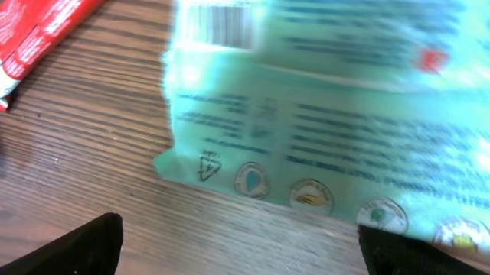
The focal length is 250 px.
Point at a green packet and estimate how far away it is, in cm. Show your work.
Position in the image: (363, 156)
Opposite edges: (317, 214), (339, 84)
Size in the image = √((339 − 317)² + (214 − 84)²) = 132 px
Actual size ≈ 3.9 cm
Depth = focal length × actual size ÷ size in the image = 250 × 3.9 ÷ 132 = 7.4 cm
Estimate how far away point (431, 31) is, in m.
0.060
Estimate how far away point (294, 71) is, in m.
0.069
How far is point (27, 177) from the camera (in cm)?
14.3
